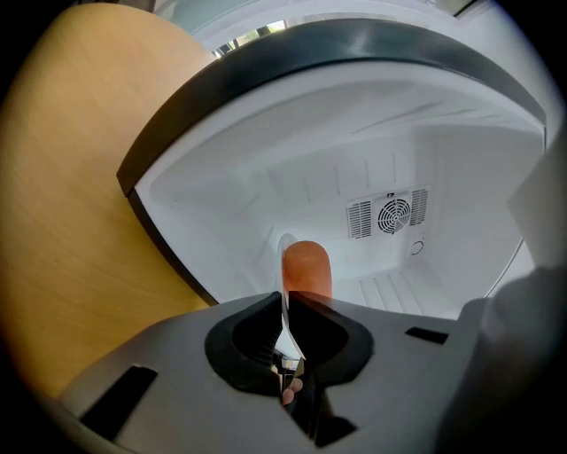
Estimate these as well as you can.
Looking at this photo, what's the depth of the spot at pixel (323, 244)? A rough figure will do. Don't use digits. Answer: two hundred ninety-eight millimetres
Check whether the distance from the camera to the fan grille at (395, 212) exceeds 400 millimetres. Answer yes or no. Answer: no
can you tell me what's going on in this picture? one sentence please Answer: a dark gripper is holding a shiny metal utensil in front of an open white box-like compartment, with a rounded orange object near it.
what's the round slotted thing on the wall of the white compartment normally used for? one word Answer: ventilation
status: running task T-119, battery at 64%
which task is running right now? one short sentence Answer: the task running is T-119.
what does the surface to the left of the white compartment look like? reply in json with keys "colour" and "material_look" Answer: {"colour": "light brown", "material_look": "wood"}
